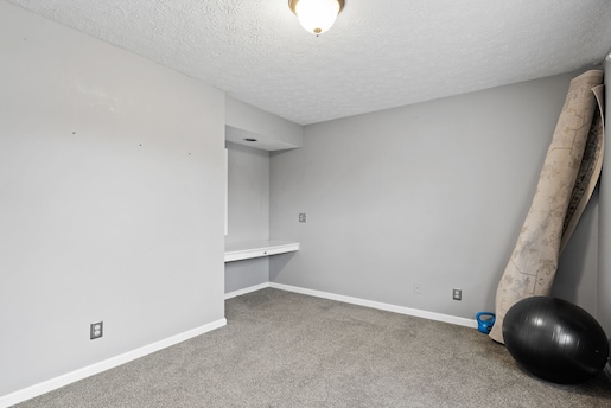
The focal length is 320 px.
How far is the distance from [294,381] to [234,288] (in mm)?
2364

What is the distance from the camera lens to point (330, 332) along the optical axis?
315 centimetres

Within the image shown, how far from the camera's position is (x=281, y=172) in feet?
16.0

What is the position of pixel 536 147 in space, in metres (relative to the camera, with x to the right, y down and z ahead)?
(2.17, -0.52, 3.11)

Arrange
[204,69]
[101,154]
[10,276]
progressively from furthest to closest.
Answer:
[204,69], [101,154], [10,276]

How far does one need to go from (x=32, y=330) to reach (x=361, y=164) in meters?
3.52

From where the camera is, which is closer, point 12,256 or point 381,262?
point 12,256

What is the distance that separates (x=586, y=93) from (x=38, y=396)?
455cm

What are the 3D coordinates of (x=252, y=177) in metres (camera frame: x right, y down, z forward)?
(-0.79, -0.39, 4.75)

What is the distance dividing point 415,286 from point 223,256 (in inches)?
86.3

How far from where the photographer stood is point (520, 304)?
2.49 m

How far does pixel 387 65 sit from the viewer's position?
2772 millimetres

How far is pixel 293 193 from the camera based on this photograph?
4742 millimetres

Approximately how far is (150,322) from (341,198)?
8.68 ft

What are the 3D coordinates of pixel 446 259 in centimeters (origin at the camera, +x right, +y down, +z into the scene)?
(153, 61, 354)

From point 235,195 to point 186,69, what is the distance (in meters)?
1.95

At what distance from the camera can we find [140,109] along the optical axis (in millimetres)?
2636

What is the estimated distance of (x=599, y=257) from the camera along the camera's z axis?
2657mm

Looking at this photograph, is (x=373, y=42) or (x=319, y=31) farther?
(x=373, y=42)

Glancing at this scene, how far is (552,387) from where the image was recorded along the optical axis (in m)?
2.20

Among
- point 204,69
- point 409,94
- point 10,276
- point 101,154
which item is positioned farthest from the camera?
point 409,94

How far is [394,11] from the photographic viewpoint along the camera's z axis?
80.3 inches

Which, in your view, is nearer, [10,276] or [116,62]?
[10,276]
